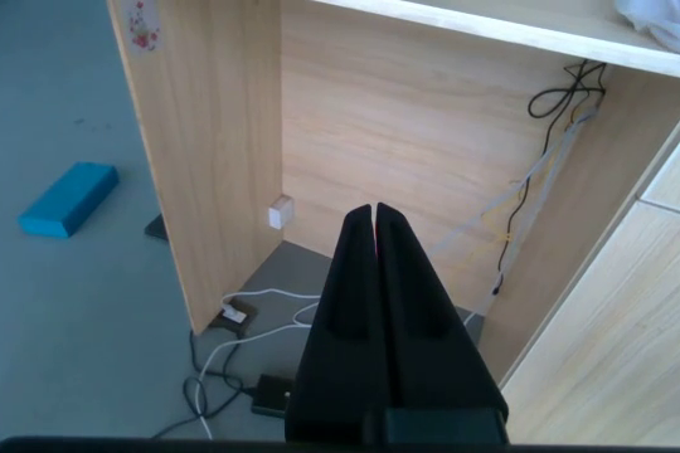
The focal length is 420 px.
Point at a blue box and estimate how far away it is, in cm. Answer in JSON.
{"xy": [68, 199], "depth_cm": 142.0}
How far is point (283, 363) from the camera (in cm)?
115.2
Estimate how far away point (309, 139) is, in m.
1.175
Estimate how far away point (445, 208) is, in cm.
114.5
